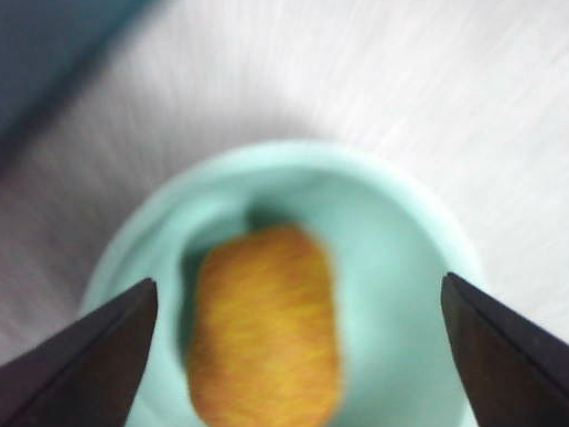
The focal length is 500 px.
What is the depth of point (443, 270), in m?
0.163
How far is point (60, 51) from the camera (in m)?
0.191
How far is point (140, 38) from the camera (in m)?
0.201
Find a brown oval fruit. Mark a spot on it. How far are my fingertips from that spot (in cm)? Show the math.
Where the fingertips would meet: pixel (305, 290), depth ~ 12.3 cm
Brown oval fruit: pixel (267, 329), depth ~ 15.2 cm
Forward = object depth - fingertip depth = 15.2 - 12.3 = 2.9 cm
Right of the fingertips ~ -1.1 cm
Down from the fingertips ~ 1.9 cm
Total distance = sqrt(forward**2 + right**2 + down**2) = sqrt(2.9**2 + (-1.1)**2 + 1.9**2) = 3.6 cm
